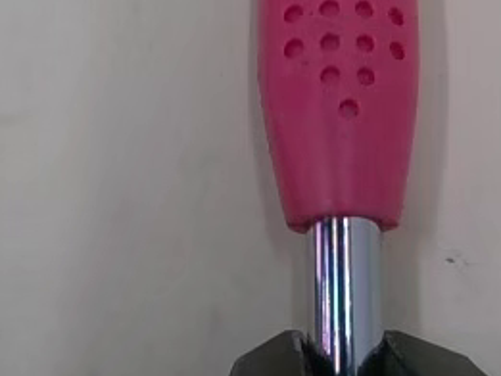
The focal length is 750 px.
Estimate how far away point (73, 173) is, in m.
0.117
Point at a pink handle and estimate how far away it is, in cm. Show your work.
Pixel: (336, 2)
Edges: (260, 30), (417, 30)
Span in pixels = 417 − 260 = 157 px
Physical span ≈ 2.2 cm
Distance = focal length × physical span ÷ span in pixels = 750 × 2.2 ÷ 157 = 10.5 cm
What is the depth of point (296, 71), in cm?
10.0
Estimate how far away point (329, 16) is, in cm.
10.0
